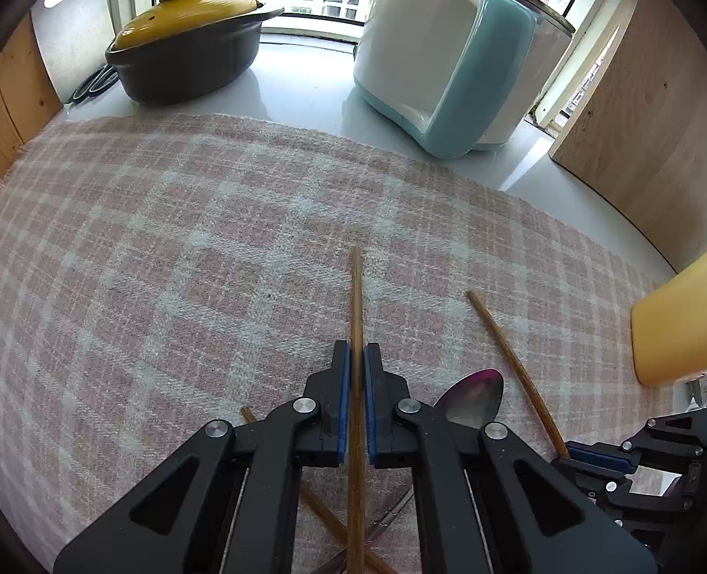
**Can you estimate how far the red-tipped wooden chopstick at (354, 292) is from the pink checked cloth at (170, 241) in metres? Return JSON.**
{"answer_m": 0.106}

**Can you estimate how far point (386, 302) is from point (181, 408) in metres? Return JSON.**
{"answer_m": 0.113}

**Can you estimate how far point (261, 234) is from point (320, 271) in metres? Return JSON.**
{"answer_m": 0.038}

